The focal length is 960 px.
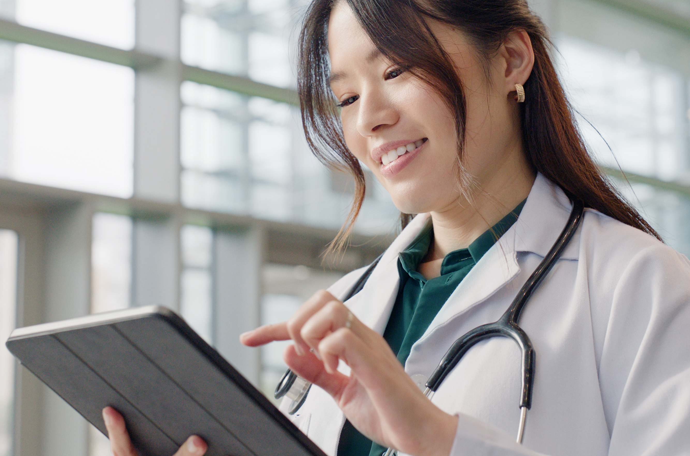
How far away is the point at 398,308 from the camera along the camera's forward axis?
1.32 m

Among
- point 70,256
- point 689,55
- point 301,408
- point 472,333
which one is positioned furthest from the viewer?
point 689,55

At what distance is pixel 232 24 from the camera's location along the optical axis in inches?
165

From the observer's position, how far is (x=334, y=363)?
83cm

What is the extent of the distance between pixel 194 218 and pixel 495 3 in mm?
2868

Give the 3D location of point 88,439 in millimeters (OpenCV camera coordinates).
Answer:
(-934, 768, 3504)

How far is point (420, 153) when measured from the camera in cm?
115

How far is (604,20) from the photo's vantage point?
5620 mm

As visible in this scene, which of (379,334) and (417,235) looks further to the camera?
(417,235)

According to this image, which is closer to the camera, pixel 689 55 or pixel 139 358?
pixel 139 358

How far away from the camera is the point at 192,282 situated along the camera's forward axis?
4090 millimetres

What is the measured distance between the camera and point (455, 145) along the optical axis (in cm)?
115

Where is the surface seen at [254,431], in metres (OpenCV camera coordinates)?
(-0.08, 0.19, 0.88)

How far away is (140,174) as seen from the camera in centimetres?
387

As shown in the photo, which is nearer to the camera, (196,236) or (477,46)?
(477,46)

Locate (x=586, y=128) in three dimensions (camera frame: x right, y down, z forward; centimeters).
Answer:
(121, -50, 476)

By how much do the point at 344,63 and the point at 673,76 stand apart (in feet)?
17.4

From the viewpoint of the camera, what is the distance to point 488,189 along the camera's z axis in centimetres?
125

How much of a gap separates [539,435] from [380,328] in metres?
0.33

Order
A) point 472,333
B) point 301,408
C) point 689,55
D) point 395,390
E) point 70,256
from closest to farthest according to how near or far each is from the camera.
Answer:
point 395,390 < point 472,333 < point 301,408 < point 70,256 < point 689,55

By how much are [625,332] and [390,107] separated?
38cm

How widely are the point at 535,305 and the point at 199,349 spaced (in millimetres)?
446

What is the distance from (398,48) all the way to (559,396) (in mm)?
433
